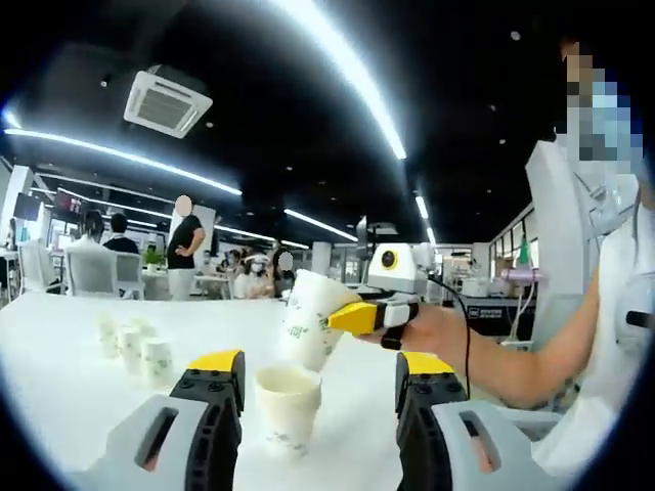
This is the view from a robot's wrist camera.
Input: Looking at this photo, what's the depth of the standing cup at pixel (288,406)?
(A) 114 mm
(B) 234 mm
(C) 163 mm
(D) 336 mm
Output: (C) 163 mm
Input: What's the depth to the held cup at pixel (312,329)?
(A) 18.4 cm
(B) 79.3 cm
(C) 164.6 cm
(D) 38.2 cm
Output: (A) 18.4 cm
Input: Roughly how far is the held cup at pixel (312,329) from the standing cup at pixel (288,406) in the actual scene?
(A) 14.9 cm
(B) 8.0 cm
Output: (B) 8.0 cm
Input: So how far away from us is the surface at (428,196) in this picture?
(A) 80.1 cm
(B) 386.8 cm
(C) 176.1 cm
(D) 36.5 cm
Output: (B) 386.8 cm
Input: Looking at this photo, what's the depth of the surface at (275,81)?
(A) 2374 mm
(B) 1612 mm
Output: (B) 1612 mm
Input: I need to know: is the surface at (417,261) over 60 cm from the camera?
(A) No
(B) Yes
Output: (A) No
